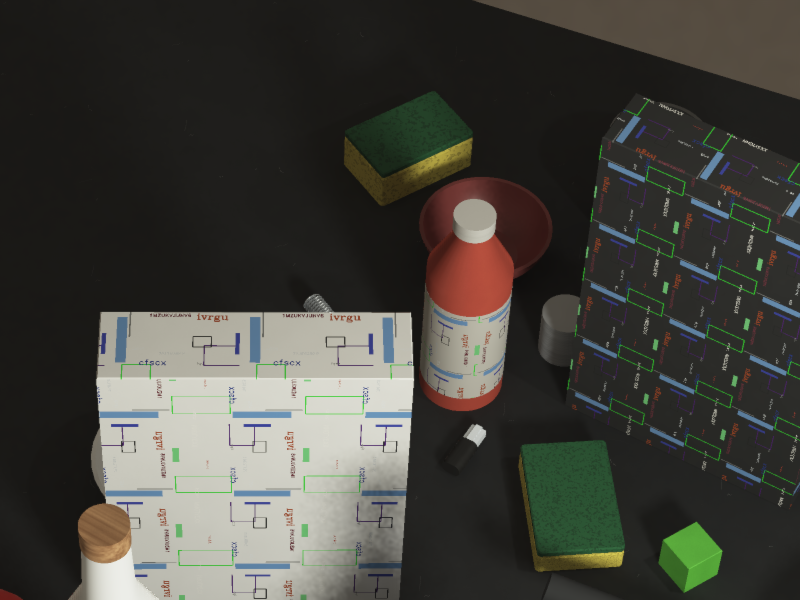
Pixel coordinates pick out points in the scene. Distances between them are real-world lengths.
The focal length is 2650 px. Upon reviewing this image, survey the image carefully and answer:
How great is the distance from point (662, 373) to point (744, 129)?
350 millimetres

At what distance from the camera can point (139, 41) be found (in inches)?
86.63

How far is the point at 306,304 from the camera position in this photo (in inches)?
78.85

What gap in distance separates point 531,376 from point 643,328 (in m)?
0.149

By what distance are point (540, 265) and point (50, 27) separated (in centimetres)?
47.2

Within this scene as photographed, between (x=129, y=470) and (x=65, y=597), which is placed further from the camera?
(x=65, y=597)

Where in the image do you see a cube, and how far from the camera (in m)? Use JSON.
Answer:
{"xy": [690, 557], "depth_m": 1.847}

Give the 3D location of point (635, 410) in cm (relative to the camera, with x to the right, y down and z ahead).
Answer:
(17.1, 8.0, 192.8)

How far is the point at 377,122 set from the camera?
6.874ft

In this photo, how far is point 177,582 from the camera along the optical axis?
5.832 feet

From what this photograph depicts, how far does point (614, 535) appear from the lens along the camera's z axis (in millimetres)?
1863

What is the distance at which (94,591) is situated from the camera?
1.543 m

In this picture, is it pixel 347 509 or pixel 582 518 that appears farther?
pixel 582 518

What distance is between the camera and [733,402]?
6.113ft

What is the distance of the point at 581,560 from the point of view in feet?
6.112

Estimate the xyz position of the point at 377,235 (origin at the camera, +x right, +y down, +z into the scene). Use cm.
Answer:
(-1.8, -5.0, 207.1)

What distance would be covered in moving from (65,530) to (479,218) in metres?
0.368
